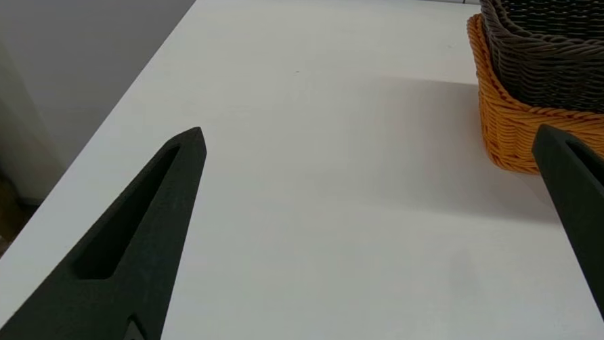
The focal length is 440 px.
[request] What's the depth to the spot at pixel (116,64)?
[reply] Depth: 848 millimetres.
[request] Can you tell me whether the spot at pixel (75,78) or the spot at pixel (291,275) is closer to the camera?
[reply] The spot at pixel (291,275) is nearer.
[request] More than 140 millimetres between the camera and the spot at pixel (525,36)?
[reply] yes
